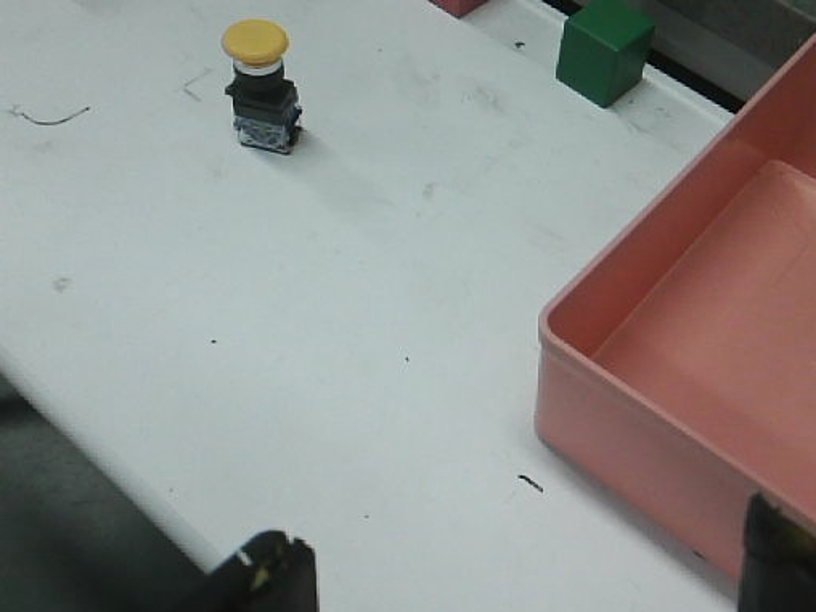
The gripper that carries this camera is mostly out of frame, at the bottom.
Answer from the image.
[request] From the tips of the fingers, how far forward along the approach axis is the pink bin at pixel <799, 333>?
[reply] 0.375 m
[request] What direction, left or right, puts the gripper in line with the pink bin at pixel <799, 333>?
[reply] right
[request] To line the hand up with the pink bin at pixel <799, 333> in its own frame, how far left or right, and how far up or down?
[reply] right 0.176 m, down 0.083 m
